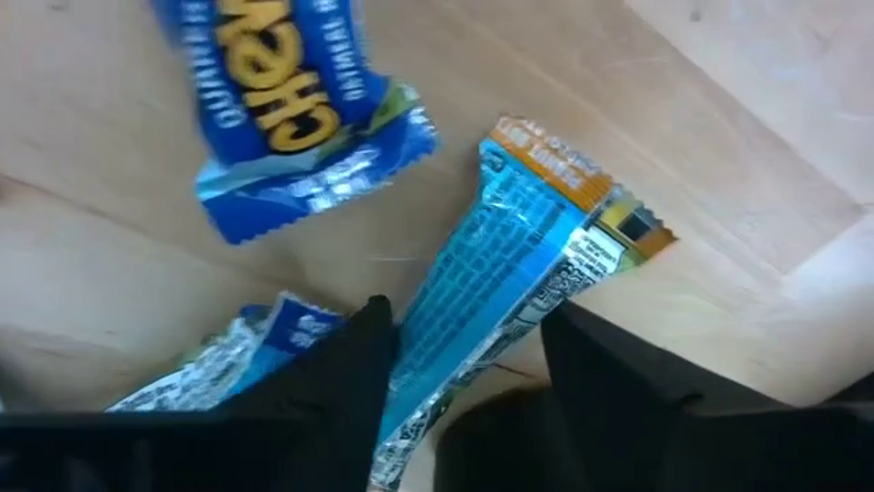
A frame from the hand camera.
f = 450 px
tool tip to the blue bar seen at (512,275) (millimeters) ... 26
